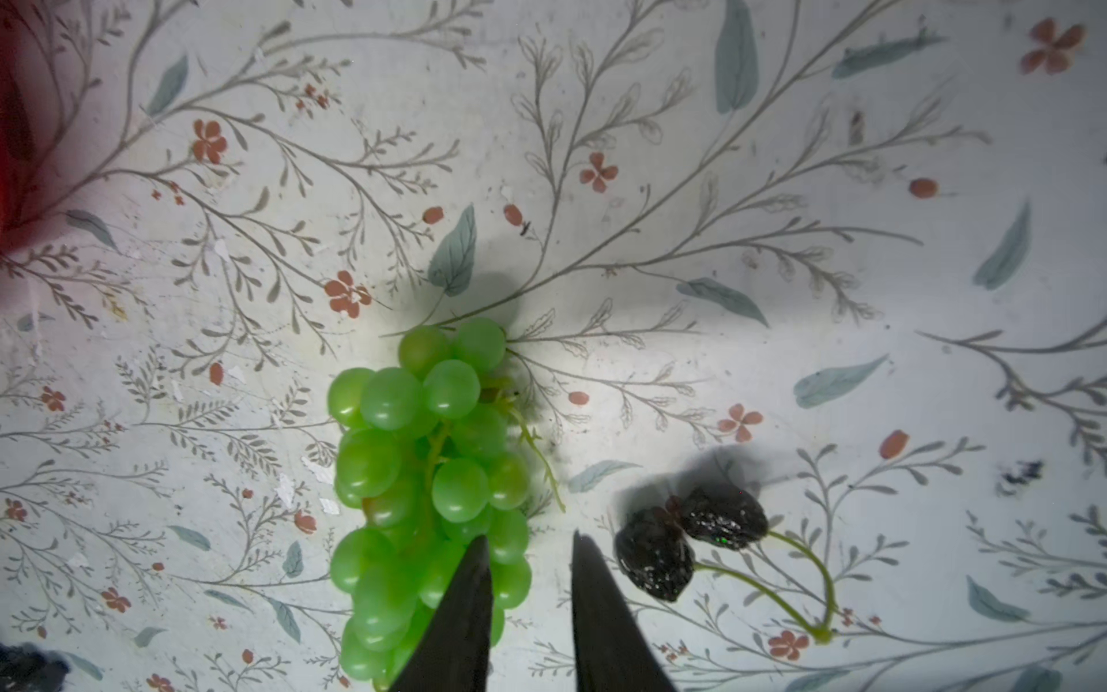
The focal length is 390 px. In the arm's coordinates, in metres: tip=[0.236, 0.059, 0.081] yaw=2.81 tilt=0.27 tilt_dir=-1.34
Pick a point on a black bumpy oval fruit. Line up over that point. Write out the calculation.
Black bumpy oval fruit: pixel (655, 556)
Where the gripper would land: (554, 424)
Offset right in the image ≈ 0.040 m
Offset up in the image ≈ -0.037 m
Image right, in the arm's axes = (cos(yaw), sin(yaw)) = (cos(2.81), sin(2.81)) = (-0.946, 0.326)
Image up, in the arm's axes = (-sin(yaw), cos(yaw)) = (-0.326, -0.946)
Move = offset right × image right + offset up × image up = 0.040 × (-0.946, 0.326) + (-0.037) × (-0.326, -0.946) = (-0.026, 0.048) m
New position = tip + move = (0.236, 0.059) + (-0.026, 0.048) = (0.210, 0.107) m
Distance to move = √((-0.026)² + 0.048²) = 0.055 m
Lined up already (within 0.02 m)? 0.055 ≥ 0.02, so no
